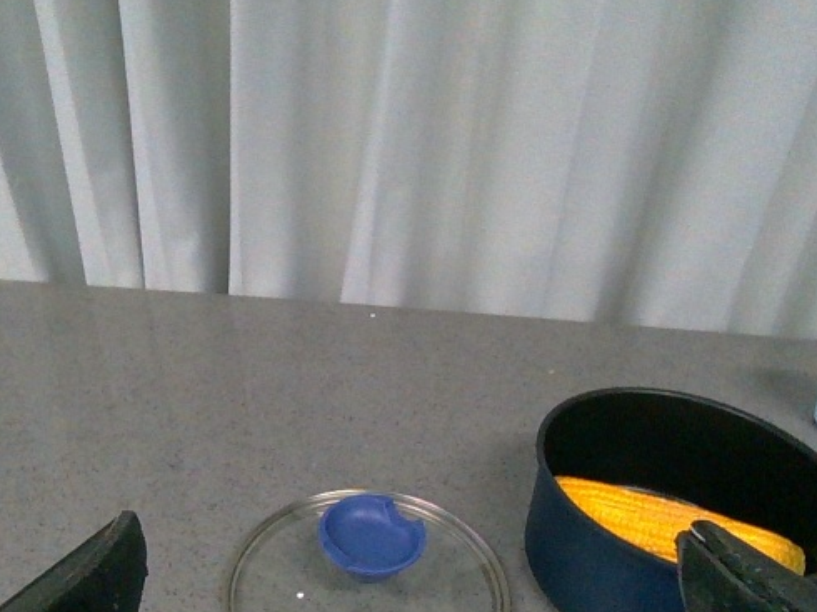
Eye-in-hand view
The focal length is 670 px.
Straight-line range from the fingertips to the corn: 14.0 inches.
